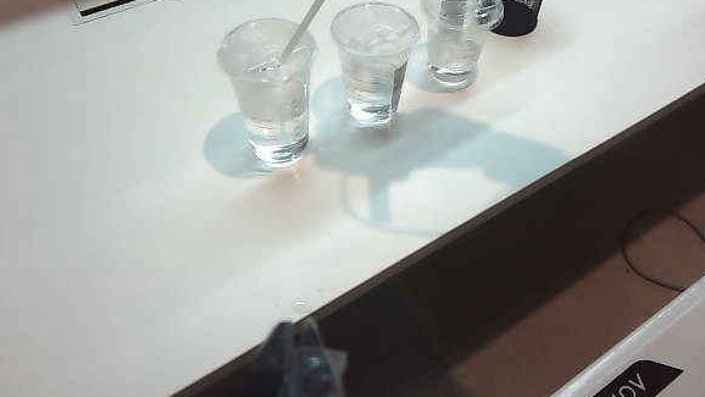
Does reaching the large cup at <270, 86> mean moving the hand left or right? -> Going by the photo, left.
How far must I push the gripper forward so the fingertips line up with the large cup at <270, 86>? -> Around 40.7 cm forward.
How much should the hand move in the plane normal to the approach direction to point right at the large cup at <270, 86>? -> It's 7.1 cm left and 14.3 cm down in the gripper's frame.
